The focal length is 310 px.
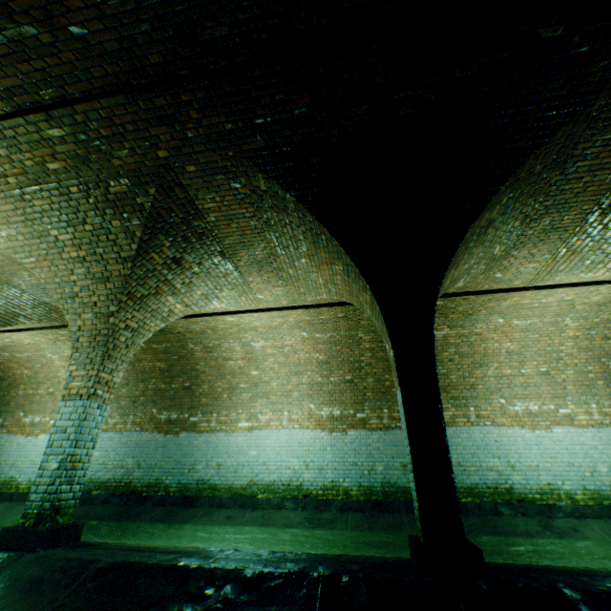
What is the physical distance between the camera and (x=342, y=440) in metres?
8.27

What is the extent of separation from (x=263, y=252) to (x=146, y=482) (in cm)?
777

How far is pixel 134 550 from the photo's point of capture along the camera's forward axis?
380cm

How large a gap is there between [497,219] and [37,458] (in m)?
13.8

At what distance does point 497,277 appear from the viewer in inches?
246

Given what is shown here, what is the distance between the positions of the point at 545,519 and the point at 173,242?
9.38 metres

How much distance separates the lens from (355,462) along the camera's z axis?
798cm

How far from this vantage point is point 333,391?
8.77 m

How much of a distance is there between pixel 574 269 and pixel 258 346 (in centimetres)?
739

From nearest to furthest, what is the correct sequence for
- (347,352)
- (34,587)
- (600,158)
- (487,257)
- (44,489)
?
(34,587) < (600,158) < (44,489) < (487,257) < (347,352)

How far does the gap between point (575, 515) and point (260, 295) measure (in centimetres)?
841

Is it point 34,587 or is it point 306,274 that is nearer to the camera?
point 34,587

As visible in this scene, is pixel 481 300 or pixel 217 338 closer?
pixel 481 300

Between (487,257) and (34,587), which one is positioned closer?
(34,587)

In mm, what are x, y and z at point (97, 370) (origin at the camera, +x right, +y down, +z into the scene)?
(-3244, 1022, 4773)

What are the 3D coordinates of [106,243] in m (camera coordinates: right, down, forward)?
(-3.09, -0.96, 4.74)

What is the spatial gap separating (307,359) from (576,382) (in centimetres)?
691

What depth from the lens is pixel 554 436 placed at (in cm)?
745

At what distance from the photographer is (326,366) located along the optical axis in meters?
8.81

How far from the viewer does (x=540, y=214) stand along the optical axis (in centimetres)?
469

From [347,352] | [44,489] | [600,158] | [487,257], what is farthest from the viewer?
[347,352]

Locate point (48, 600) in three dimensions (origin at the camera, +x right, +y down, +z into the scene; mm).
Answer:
(-2484, 2852, 2949)

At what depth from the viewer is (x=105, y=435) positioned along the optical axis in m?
9.56
